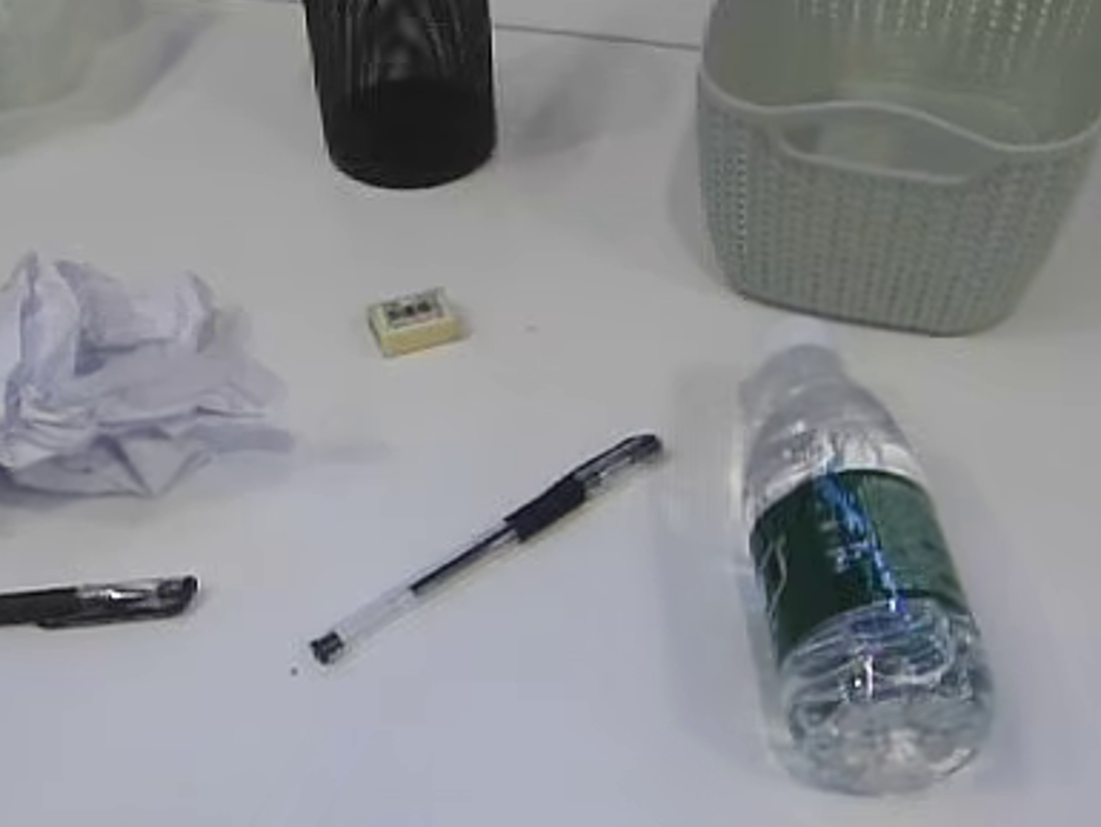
A puck slides from the paper at pixel 95,387 horizontally toward the right border of the image. Will it go over the image's central vertical line?
=> yes
If the camera pans left, does the green basket at pixel 896,121 leave the frame later or earlier than whatever is at the centre right now?
=> earlier
